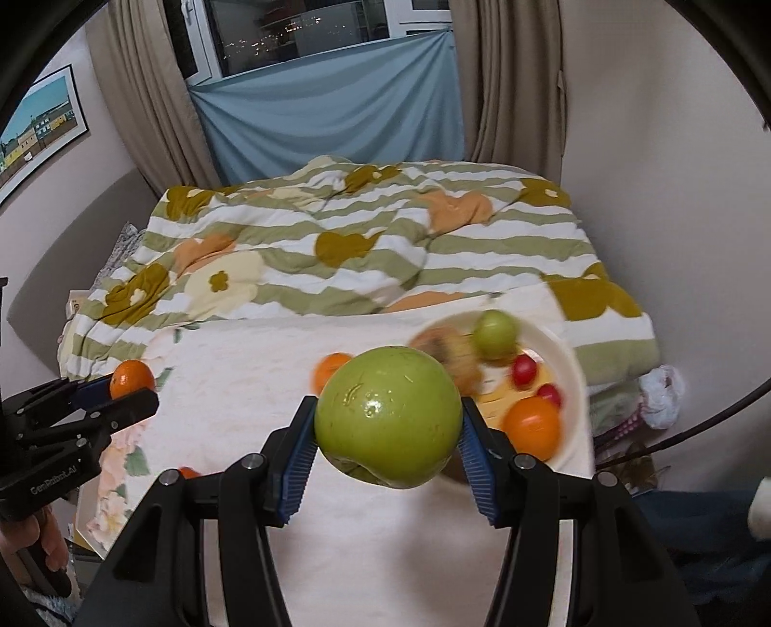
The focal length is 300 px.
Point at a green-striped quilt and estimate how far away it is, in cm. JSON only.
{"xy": [338, 236], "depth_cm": 74.3}
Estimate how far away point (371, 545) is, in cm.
21.5
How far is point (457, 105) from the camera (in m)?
1.066
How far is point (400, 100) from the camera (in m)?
1.066
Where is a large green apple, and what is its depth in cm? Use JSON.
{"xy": [389, 412], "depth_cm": 9.0}
